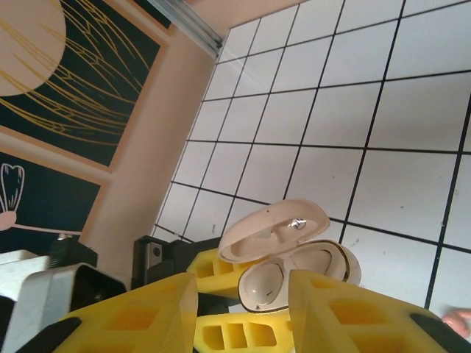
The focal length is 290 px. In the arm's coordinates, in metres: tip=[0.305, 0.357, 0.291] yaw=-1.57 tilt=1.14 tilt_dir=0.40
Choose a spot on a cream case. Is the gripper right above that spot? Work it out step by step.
Cream case: at (277, 233)
Spot straight below the gripper: (428, 324)
Offset right in the image ≈ -0.003 m
Offset up in the image ≈ 0.027 m
Image right, in the arm's axes = (cos(yaw), sin(yaw)) = (cos(-1.57), sin(-1.57)) = (0.001, -1.000)
Image up, in the arm's axes = (-sin(yaw), cos(yaw)) = (1.000, 0.001)
Move = offset right × image right + offset up × image up = -0.003 × (0.001, -1.000) + 0.027 × (1.000, 0.001) = (0.027, 0.003) m
Target = tip + move = (0.305, 0.357) + (0.027, 0.003) = (0.332, 0.360) m
Distance to move = √(0.027² + 0.003²) = 0.027 m
Lined up (within 0.02 m)? 0.027 ≥ 0.02, so no
